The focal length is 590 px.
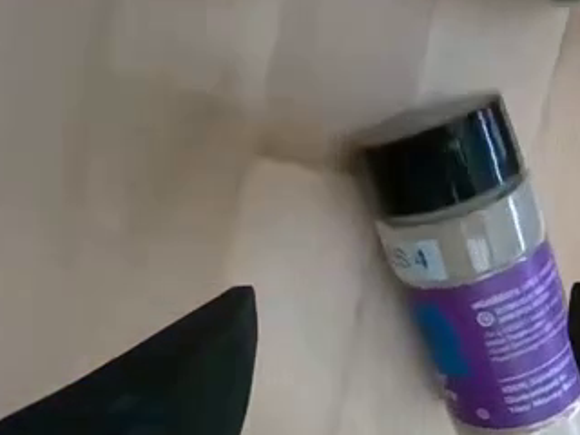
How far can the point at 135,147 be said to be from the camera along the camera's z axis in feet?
0.589

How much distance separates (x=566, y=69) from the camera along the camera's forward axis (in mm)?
191

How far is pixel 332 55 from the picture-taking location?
0.181 m

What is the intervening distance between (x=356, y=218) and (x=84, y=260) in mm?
84

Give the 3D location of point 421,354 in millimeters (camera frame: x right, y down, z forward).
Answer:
(46, 48, 202)

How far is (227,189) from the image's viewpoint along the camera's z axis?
0.185 metres

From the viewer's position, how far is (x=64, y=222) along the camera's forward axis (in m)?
0.181

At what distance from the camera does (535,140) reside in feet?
0.636

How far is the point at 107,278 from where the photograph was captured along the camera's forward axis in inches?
7.30

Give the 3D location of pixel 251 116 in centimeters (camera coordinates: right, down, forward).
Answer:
(-1.1, -3.1, 18.2)

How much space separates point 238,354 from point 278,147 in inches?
3.81

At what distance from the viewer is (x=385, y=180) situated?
0.520ft

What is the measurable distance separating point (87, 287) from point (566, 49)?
0.172m

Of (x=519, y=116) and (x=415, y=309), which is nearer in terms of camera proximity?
(x=415, y=309)

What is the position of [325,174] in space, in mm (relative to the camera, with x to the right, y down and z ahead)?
(12, -14, 188)

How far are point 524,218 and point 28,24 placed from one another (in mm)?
147

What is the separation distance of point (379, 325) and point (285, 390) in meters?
0.038

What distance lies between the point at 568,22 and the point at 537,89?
24 mm

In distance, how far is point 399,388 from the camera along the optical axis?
20.4 cm

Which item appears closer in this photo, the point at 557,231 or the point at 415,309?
the point at 415,309

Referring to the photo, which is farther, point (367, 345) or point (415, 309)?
point (367, 345)
